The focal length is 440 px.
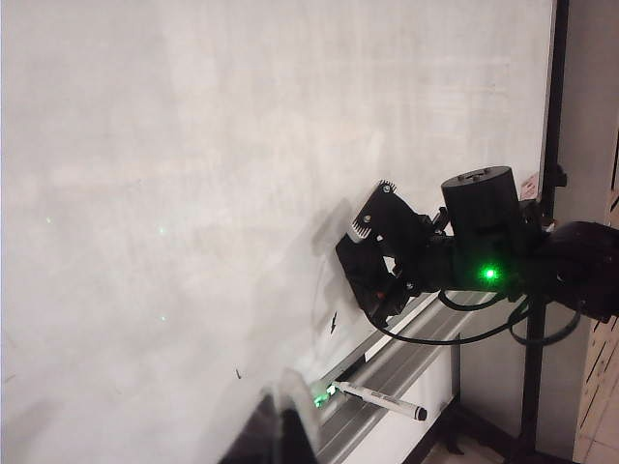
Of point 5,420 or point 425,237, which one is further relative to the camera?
point 425,237

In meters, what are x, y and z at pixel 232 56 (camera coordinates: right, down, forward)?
(-0.068, -0.142, 0.353)

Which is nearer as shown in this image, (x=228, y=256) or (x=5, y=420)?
(x=5, y=420)

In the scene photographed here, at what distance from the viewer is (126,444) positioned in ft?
1.19

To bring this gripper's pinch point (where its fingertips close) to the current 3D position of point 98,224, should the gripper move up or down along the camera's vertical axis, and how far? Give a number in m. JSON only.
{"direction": "up", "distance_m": 0.044}

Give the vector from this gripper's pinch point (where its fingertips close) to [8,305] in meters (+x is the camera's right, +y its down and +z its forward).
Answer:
(-0.187, 0.008, 0.184)

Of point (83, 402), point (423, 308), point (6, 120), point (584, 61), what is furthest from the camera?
point (584, 61)

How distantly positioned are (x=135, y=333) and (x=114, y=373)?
0.111ft

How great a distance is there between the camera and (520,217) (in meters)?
0.38

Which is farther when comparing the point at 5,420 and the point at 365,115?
the point at 365,115

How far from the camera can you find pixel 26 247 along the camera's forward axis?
280mm

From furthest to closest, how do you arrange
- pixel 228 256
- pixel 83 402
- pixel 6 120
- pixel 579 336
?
pixel 579 336
pixel 228 256
pixel 83 402
pixel 6 120

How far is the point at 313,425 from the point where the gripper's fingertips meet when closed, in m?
0.48

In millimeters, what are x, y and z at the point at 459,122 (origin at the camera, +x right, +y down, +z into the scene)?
(207, -162, 643)

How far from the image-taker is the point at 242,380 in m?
0.44

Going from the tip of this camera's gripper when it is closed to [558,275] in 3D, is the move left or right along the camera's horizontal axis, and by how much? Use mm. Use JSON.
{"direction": "right", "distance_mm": 210}

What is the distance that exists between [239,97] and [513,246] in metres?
0.27

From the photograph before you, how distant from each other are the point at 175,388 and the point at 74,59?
0.27 meters

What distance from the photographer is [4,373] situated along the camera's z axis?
0.28 m

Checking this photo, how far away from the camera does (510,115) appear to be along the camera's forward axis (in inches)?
30.27

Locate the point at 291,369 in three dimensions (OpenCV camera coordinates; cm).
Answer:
(-2.9, 15.3, 49.2)

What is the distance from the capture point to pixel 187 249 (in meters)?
0.36

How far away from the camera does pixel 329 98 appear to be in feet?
1.44

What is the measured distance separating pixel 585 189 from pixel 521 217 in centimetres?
74.2

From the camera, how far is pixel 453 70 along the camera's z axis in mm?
598

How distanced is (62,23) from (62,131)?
6.5cm

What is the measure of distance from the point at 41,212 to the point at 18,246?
2.5 centimetres
